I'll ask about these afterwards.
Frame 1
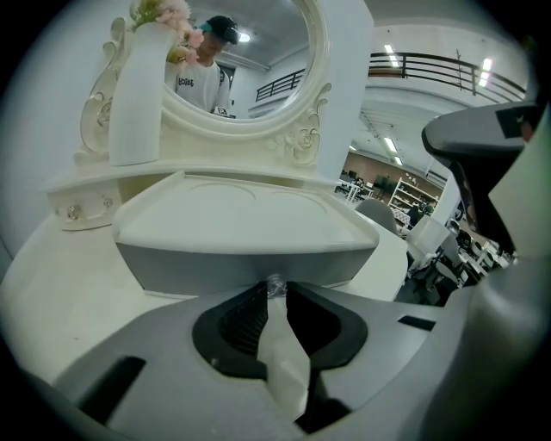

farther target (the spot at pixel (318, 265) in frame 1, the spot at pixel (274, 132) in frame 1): The spot at pixel (274, 132) in frame 1
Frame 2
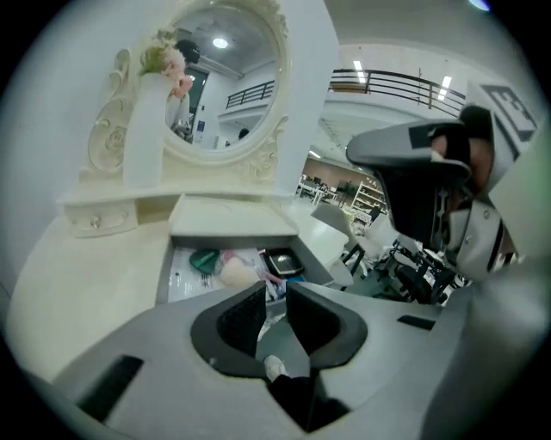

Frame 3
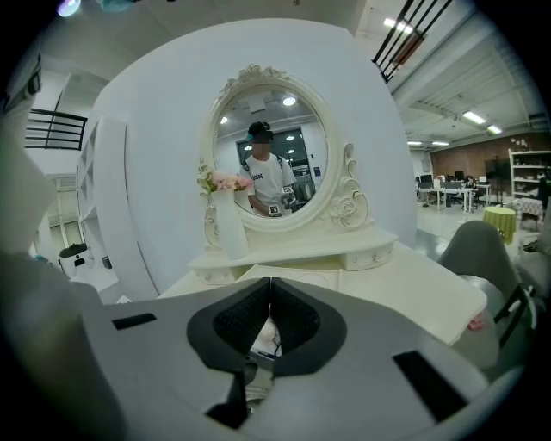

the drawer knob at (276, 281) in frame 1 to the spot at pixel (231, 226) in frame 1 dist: 7 cm
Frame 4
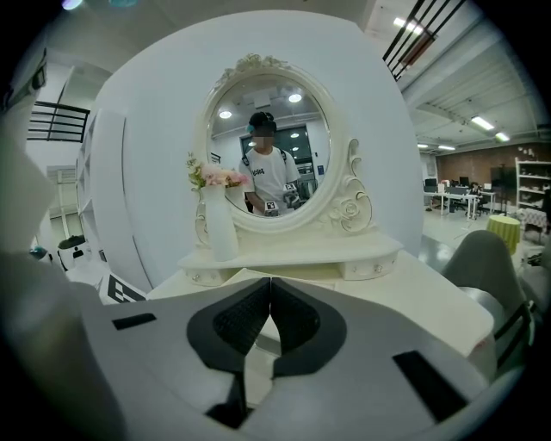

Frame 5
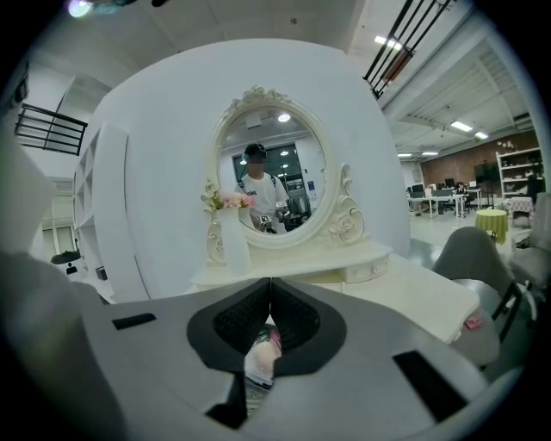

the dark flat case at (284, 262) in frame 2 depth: 23 cm
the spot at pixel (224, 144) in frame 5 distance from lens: 51 cm
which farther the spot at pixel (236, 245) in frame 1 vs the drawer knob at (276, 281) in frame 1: The drawer knob at (276, 281) in frame 1
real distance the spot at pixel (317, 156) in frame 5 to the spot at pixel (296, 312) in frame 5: 55 cm
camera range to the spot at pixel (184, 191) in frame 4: 47 cm
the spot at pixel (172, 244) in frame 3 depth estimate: 57 cm
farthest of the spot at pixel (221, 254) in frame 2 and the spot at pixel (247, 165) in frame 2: The spot at pixel (247, 165) in frame 2
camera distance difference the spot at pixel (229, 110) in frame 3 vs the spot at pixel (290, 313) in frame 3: 37 cm
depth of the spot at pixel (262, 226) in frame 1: 11 cm
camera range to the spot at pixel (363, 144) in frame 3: 39 cm
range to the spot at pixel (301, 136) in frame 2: 63 cm
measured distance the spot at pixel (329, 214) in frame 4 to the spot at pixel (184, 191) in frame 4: 56 cm
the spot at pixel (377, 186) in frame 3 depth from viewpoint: 41 cm
